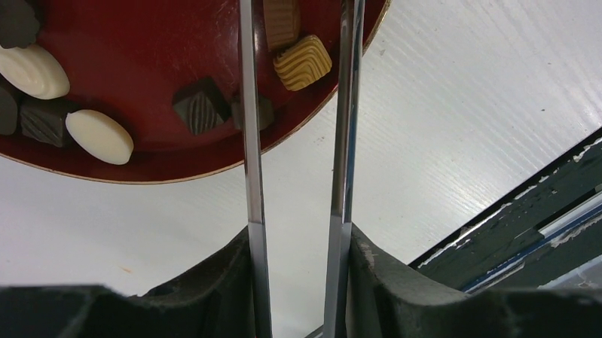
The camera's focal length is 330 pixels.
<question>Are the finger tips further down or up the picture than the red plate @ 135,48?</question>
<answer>In the picture, the finger tips appear further down.</answer>
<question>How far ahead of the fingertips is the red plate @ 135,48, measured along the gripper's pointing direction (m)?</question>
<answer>Looks like 0.092 m.</answer>
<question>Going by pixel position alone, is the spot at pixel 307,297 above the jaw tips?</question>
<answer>No.</answer>
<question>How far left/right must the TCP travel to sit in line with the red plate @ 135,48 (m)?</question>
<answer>My estimate is 0.093 m to the left.</answer>
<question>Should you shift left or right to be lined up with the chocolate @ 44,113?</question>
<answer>I'd say left.</answer>
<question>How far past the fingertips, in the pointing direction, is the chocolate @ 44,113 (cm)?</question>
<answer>Close to 6.9 cm.</answer>
